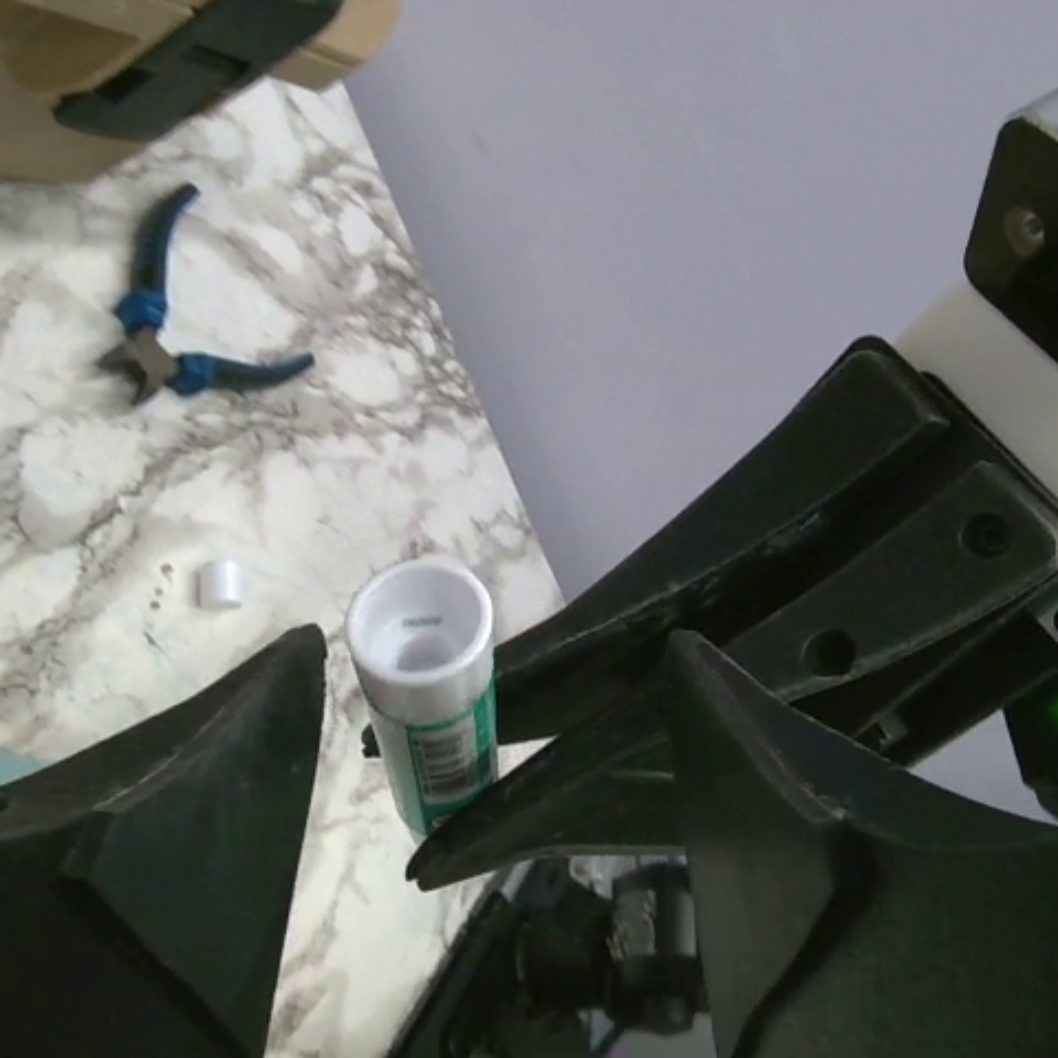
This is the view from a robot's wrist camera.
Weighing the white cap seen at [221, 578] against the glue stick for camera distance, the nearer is the glue stick.
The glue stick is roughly two centimetres across.
